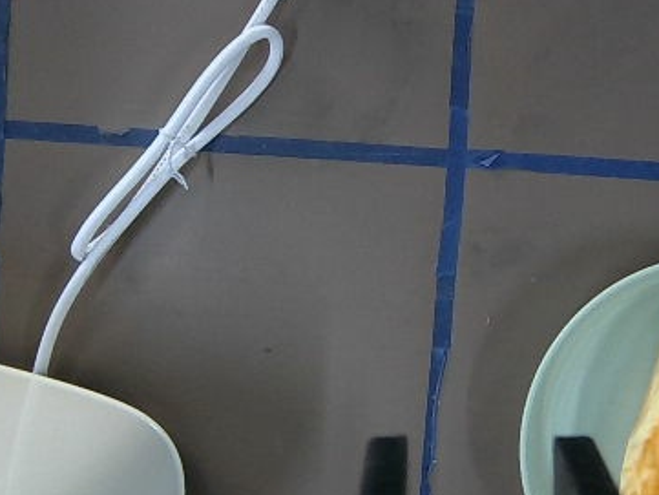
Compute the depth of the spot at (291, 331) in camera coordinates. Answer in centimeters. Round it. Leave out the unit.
46
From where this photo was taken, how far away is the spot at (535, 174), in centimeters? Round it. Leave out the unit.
44
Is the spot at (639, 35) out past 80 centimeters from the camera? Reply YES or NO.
NO
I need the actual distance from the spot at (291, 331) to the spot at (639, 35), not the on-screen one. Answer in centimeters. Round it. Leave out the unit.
24
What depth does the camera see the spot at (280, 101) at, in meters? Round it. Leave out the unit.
0.45
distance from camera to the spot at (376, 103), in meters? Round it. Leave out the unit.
0.44
